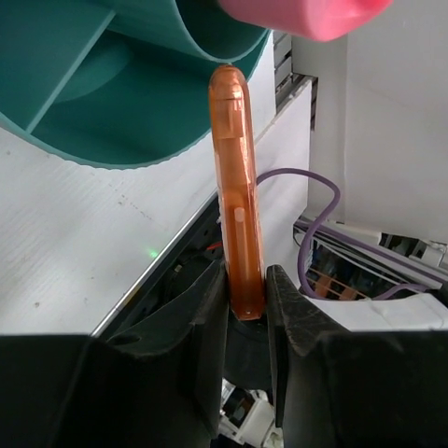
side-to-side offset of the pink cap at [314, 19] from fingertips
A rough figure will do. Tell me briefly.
Estimate: 18 millimetres to the right.

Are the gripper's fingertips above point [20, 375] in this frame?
Yes.

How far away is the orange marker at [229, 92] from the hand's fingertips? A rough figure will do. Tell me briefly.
70 millimetres, roughly.

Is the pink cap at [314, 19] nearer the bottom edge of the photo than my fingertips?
No.

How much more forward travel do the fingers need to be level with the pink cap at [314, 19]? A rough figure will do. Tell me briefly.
9 millimetres along the approach axis.

